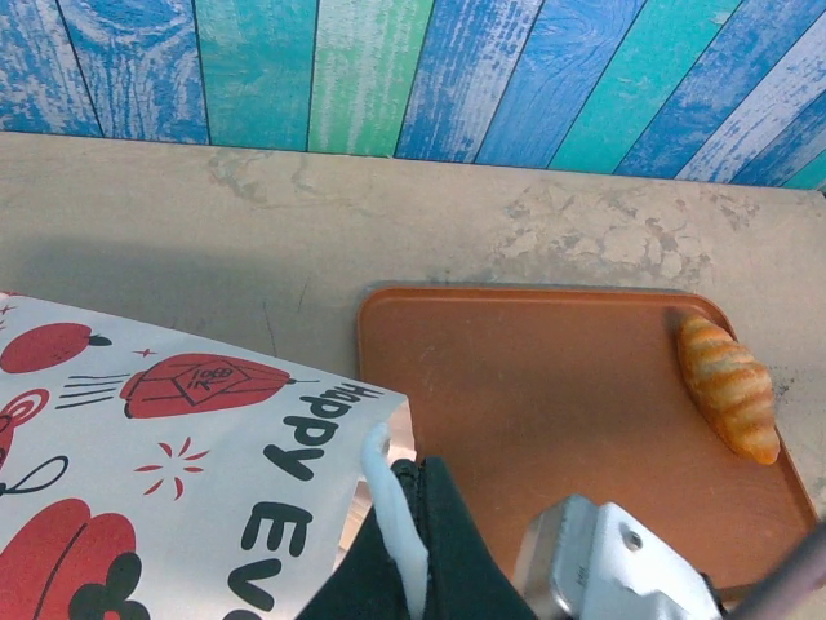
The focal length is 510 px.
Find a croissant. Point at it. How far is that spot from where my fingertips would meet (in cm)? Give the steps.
Where the fingertips would meet: at (418, 485), depth ≈ 9.5 cm
Croissant: at (729, 384), depth ≈ 43.2 cm
Forward = object depth - fingertip depth = 43.2 - 9.5 = 33.7 cm
Right of the fingertips ≈ 27.2 cm
Down from the fingertips ≈ 3.1 cm
Straight-line distance = √(forward² + right² + down²) = √(33.7² + 27.2² + 3.1²) = 43.4 cm
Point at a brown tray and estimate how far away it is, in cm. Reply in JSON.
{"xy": [549, 394], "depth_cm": 42.8}
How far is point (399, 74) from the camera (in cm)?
46.9
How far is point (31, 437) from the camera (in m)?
0.147
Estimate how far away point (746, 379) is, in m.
0.430
